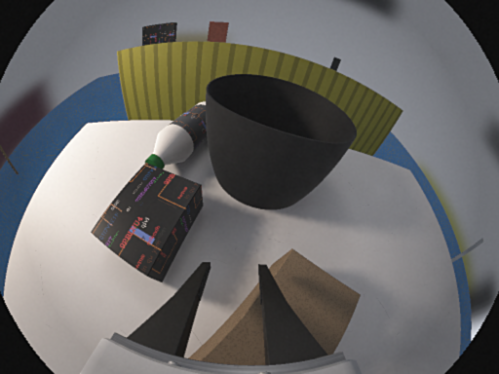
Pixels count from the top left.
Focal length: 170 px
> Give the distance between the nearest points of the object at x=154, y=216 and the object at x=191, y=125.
0.007 meters
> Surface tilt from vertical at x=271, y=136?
1 degree
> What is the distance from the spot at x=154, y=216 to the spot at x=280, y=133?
0.151 meters
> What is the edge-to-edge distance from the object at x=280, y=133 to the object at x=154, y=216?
0.033 meters
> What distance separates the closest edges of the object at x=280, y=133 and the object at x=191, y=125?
0.022 meters
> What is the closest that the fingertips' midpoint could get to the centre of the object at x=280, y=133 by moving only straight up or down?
0.199 meters
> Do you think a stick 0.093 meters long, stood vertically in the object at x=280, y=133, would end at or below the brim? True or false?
True
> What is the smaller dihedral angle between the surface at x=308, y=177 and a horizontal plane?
86 degrees
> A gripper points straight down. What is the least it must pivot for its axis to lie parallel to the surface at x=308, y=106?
2 degrees
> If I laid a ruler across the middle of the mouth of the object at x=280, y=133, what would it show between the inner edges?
0.206 meters
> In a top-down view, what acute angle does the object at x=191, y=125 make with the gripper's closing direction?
73 degrees
